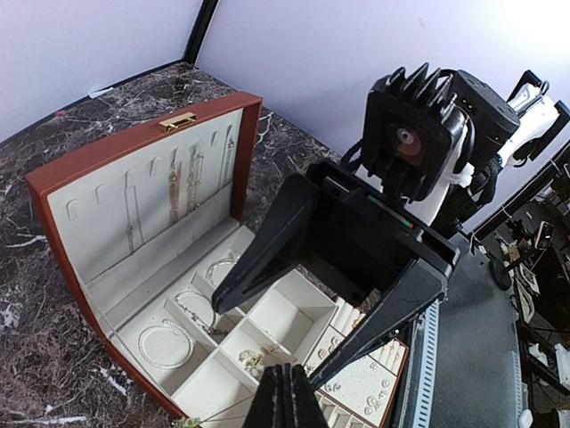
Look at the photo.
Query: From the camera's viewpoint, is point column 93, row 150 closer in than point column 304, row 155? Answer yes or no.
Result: yes
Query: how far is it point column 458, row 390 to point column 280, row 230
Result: 55.2 cm
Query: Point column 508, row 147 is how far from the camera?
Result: 24.1 cm
